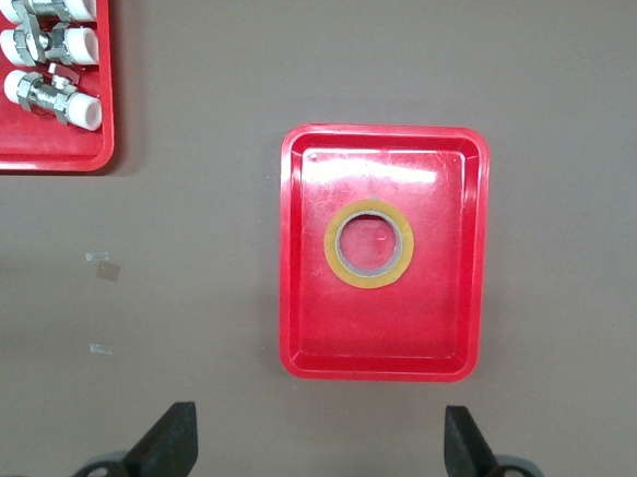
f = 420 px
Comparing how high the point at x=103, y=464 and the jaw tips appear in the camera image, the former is lower.
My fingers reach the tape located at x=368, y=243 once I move 4 cm right, 4 cm up and 42 cm forward.
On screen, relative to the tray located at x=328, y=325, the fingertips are lower.
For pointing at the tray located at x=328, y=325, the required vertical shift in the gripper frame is down.
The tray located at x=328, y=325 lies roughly 43 cm from the fingertips.
